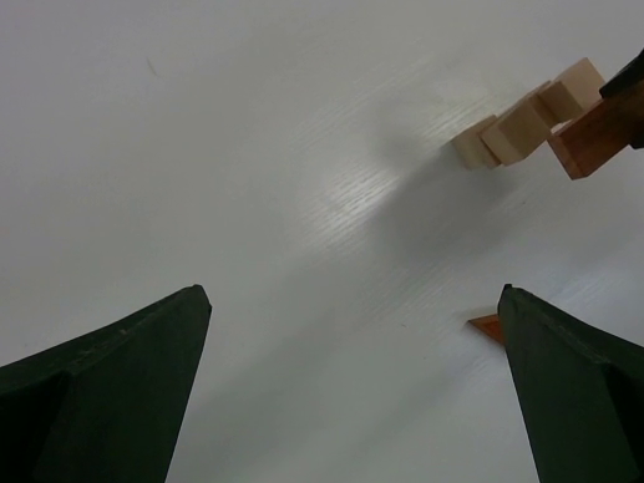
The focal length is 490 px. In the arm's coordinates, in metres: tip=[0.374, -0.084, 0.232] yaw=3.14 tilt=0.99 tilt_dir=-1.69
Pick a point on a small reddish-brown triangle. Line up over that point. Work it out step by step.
Small reddish-brown triangle: at (488, 324)
Going straight down, the gripper lands at: (314, 293)
Gap right in the picture ≈ 0.132 m
Gap up in the picture ≈ -0.026 m
Picture right, in the arm's axes = (cos(yaw), sin(yaw)) = (cos(3.14), sin(3.14)) = (-1.000, 0.002)
Picture up, in the arm's axes = (-sin(yaw), cos(yaw)) = (-0.002, -1.000)
Move = gap right × picture right + gap up × picture up = 0.132 × (-1.000, 0.002) + (-0.026) × (-0.002, -1.000) = (-0.132, 0.026) m
New position = tip + move = (0.374, -0.084) + (-0.132, 0.026) = (0.242, -0.058) m
Length of the move = √((-0.132)² + 0.026²) = 0.135 m
Lined up already (within 0.02 m)? 0.135 ≥ 0.02, so no
